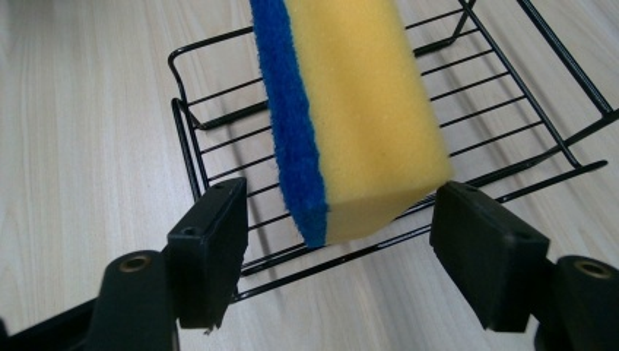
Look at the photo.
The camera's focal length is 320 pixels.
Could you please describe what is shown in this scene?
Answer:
A yellow sponge with a blue fuzzy layer is held above or resting on a black wire rack, between two black gripper fingers. The rack sits on a pale wood-look surface.
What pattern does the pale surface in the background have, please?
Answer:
A light wood grain.
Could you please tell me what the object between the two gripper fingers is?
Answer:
It is a yellow and blue sponge.
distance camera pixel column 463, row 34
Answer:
About 236 millimeters
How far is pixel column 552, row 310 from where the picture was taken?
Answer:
About 62 millimeters
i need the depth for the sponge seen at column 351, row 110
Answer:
About 73 millimeters
